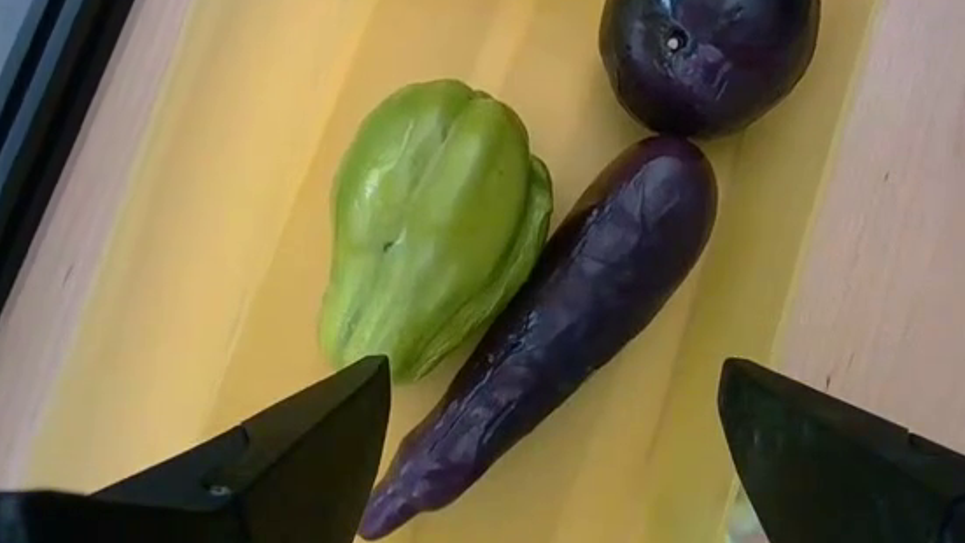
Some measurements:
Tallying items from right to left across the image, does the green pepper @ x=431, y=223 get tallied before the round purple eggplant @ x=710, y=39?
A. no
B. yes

A

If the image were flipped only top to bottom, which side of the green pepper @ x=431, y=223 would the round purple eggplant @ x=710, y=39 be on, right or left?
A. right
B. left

A

